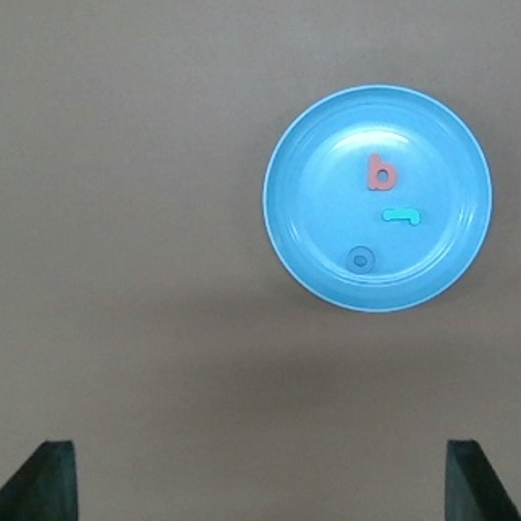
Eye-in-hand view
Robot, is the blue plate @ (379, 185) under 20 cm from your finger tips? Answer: no
